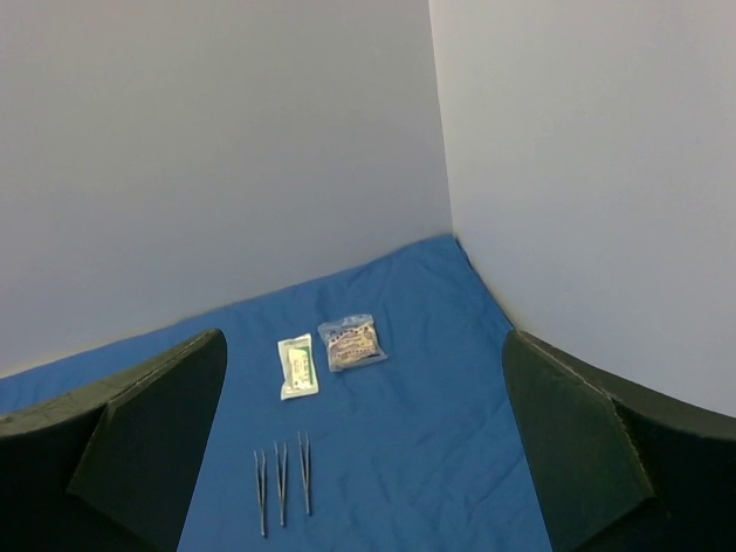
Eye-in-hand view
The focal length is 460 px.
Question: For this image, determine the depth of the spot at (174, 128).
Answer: 707 mm

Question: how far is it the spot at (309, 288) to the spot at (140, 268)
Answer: 314 mm

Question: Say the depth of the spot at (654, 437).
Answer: 69 mm

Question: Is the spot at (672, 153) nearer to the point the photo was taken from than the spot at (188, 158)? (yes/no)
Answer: yes

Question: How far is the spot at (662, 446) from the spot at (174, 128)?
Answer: 770 mm

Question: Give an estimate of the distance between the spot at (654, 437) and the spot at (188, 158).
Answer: 781 mm

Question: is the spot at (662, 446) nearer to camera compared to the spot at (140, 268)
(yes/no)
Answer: yes

